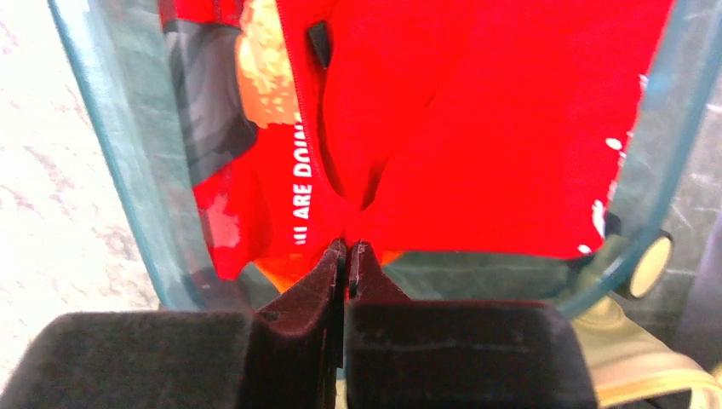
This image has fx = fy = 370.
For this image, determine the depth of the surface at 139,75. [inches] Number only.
7.4

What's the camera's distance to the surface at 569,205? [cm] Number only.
19.0

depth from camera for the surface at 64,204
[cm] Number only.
20.4

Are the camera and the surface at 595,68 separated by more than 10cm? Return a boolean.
true

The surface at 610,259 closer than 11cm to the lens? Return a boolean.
false

